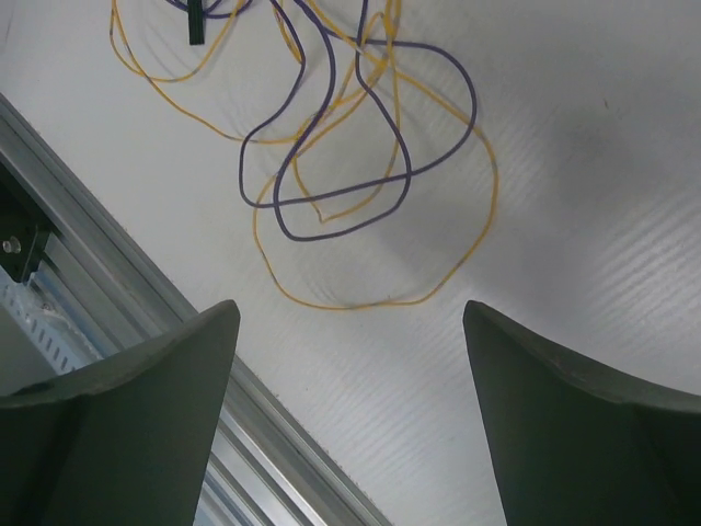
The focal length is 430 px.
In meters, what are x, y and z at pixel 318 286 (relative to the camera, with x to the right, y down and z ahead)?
(-0.018, 0.010, 0.230)

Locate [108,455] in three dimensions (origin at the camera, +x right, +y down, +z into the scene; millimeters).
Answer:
(-42, 33, 74)

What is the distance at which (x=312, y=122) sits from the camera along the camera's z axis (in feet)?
0.691

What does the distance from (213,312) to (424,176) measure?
0.111 metres

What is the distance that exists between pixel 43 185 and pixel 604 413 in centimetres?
38.0

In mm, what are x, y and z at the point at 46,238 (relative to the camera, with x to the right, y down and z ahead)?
(-236, -23, 327)

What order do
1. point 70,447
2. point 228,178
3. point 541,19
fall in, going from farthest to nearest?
point 228,178 > point 541,19 > point 70,447

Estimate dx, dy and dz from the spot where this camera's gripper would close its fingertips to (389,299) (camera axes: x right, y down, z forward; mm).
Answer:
(20, -2, 64)

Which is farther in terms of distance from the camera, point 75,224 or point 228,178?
point 75,224

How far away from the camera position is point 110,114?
0.889ft

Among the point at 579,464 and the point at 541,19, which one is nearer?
the point at 579,464

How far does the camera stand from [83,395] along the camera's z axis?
7.3cm

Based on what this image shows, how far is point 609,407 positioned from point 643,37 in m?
0.145

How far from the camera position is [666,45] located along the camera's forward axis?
147 mm

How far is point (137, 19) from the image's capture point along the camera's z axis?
0.245 m

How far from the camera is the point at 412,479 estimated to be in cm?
23.0

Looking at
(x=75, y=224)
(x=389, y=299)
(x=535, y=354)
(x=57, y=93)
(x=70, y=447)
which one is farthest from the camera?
(x=75, y=224)

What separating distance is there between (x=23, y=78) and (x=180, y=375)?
1.050ft

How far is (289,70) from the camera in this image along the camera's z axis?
210 millimetres

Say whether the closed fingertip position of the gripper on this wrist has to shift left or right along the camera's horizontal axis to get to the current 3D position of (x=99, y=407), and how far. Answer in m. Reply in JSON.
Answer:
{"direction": "left", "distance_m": 0.041}

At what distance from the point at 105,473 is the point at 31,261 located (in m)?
0.338

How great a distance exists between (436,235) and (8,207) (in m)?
0.330

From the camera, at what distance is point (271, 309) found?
0.247m

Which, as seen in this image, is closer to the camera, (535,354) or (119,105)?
(535,354)

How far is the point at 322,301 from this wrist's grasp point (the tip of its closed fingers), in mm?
83

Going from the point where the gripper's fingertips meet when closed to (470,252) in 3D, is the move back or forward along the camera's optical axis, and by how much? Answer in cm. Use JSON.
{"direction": "forward", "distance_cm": 4.1}

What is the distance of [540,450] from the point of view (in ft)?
0.299
